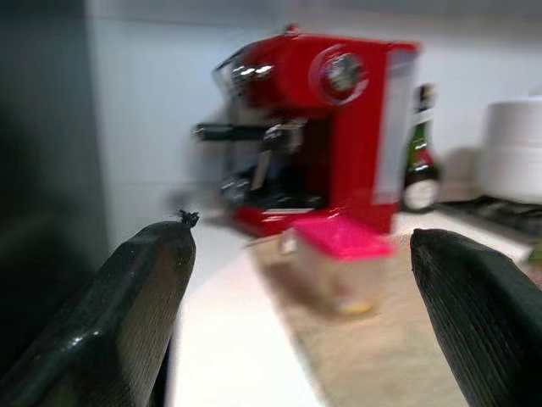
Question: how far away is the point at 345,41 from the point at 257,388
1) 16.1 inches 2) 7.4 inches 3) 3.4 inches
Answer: 1) 16.1 inches

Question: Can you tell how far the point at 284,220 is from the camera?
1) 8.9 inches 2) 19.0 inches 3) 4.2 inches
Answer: 2) 19.0 inches

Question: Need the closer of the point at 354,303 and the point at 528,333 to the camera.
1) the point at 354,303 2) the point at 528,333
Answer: 2) the point at 528,333

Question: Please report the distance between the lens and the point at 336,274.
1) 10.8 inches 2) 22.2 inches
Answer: 1) 10.8 inches

